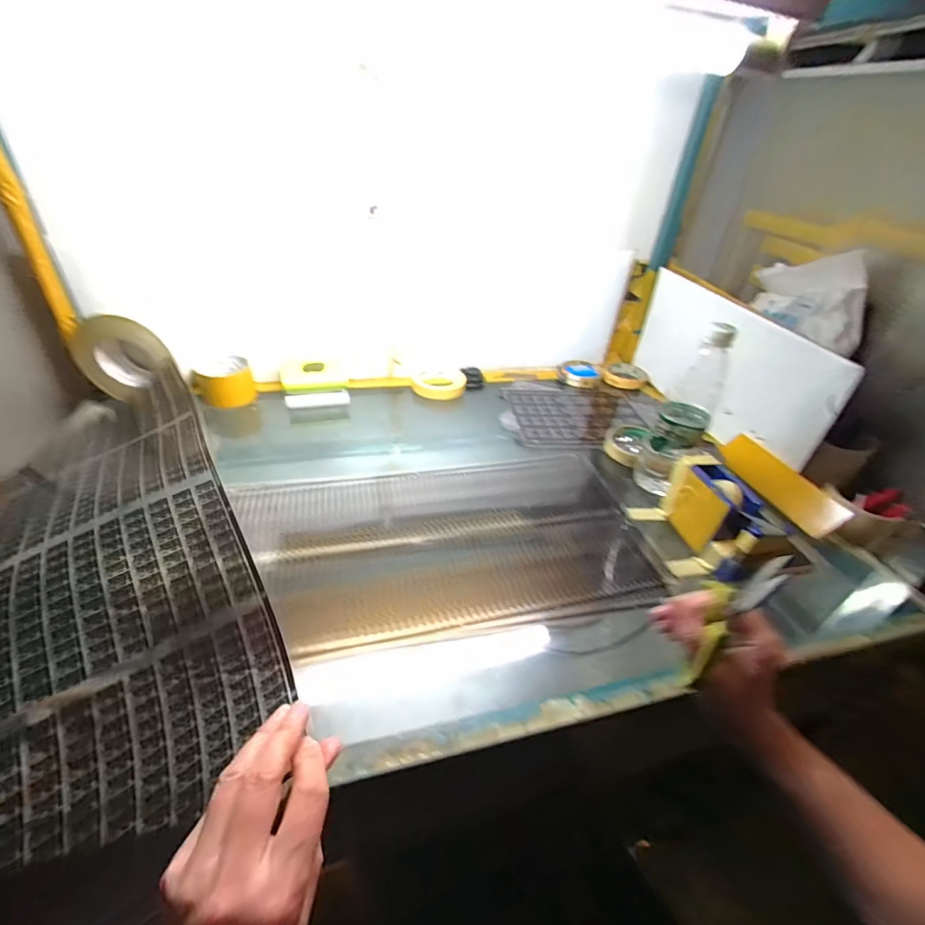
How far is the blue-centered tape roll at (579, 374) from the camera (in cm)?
90.3
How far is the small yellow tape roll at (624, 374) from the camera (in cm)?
91.7
